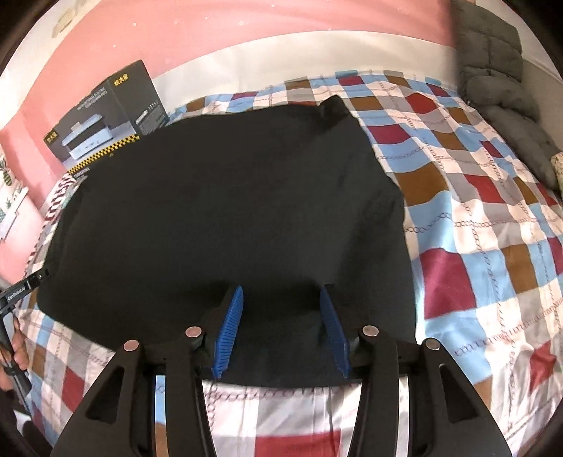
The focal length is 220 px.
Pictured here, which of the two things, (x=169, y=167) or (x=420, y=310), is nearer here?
(x=420, y=310)

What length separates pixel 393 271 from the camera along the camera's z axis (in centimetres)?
13.1

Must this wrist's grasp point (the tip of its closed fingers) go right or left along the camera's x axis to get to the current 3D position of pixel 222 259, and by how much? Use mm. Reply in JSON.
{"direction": "left", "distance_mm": 41}

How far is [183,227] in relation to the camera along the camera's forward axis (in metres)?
0.16

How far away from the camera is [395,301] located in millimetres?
122

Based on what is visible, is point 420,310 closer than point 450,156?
Yes

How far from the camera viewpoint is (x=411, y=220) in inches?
8.62

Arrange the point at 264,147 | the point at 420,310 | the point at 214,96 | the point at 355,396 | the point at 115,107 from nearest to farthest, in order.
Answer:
1. the point at 355,396
2. the point at 420,310
3. the point at 264,147
4. the point at 115,107
5. the point at 214,96

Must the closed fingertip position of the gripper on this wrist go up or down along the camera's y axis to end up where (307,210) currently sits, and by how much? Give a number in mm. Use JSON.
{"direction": "up", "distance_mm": 55}

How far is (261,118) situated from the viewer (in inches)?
8.89

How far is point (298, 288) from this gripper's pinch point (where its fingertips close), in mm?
11

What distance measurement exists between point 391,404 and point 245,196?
15.5cm

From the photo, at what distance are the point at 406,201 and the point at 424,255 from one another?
0.294 ft

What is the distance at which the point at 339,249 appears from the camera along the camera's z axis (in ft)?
0.46

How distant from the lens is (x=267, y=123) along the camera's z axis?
219mm

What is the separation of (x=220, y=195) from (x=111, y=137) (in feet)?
1.76

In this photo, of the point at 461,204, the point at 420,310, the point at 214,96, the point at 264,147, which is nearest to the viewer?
the point at 420,310

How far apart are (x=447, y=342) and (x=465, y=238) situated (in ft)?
0.42

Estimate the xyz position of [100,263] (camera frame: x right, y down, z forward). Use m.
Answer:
(-0.175, 0.026, 0.155)

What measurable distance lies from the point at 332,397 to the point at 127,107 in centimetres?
65.2

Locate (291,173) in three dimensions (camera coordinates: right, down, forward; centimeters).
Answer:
(0.9, -5.1, 16.9)

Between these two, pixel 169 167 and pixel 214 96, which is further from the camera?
pixel 214 96

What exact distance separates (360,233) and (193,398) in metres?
0.14

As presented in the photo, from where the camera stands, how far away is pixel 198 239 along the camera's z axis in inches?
5.93

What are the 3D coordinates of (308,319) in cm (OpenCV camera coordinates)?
(1.7, 5.2, 12.8)

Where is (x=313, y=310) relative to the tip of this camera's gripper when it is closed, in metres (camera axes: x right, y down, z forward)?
(0.020, 0.010, 0.001)

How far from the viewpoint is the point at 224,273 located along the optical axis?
0.456ft
